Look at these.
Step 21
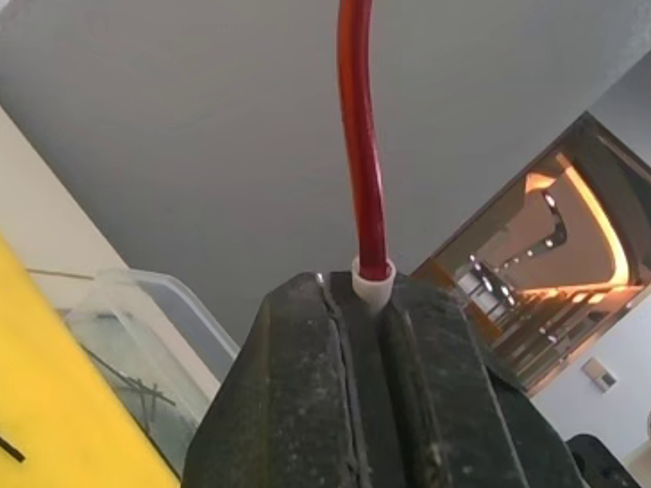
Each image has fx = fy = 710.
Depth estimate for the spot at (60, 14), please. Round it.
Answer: 79 centimetres
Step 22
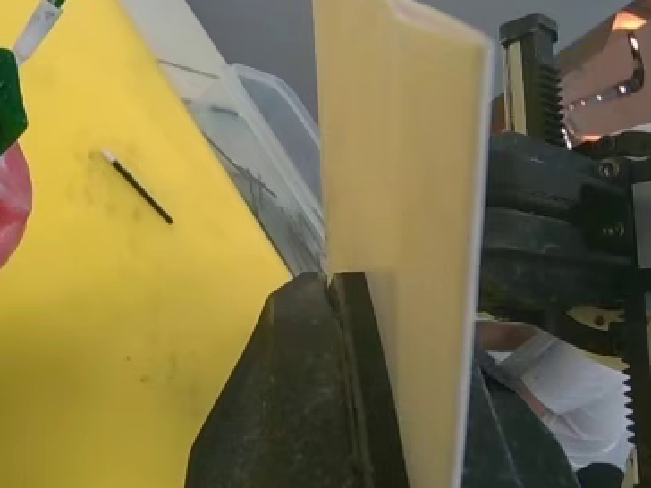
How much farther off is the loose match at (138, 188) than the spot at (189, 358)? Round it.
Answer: 5 centimetres
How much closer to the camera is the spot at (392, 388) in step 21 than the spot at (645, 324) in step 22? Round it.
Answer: 8 centimetres
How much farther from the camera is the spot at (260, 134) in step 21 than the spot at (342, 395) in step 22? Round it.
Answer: 75 centimetres
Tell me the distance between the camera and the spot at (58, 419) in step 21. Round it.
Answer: 35 centimetres
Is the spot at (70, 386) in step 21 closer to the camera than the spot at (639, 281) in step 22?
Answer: no
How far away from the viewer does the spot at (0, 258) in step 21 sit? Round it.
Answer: 44 centimetres
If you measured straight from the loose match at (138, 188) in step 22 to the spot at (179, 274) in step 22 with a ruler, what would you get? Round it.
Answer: 5 centimetres
